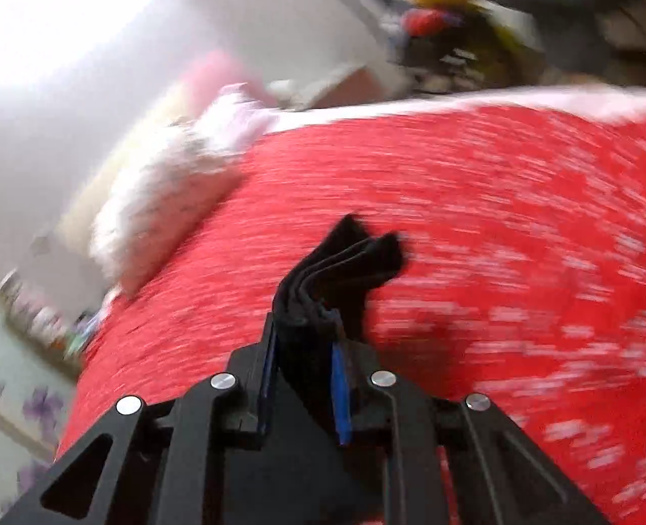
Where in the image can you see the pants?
(354, 252)

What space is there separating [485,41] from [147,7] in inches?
73.94

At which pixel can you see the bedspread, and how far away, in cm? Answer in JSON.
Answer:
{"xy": [506, 217], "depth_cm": 22.6}

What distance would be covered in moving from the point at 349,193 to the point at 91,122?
1812 millimetres

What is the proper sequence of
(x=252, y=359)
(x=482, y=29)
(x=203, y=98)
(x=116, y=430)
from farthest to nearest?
(x=203, y=98) → (x=482, y=29) → (x=252, y=359) → (x=116, y=430)

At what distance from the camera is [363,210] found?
1.291 feet

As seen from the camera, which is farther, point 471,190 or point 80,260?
point 80,260

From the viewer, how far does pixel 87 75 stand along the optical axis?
1223mm

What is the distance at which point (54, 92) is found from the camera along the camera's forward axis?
116.9 centimetres

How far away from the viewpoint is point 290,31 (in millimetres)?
1506

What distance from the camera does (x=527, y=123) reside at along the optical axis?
10.50 inches

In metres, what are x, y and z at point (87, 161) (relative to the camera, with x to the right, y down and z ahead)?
(-1.401, -0.584, 1.412)

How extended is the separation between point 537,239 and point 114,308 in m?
1.526

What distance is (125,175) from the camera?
102.7cm

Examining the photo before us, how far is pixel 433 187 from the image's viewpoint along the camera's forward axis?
1.055 ft

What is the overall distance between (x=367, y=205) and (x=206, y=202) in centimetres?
78.8

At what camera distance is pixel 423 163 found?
0.363m

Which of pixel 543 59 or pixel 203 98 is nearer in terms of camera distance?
pixel 543 59

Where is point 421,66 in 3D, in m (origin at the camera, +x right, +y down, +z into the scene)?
(0.448, -0.845, 1.127)
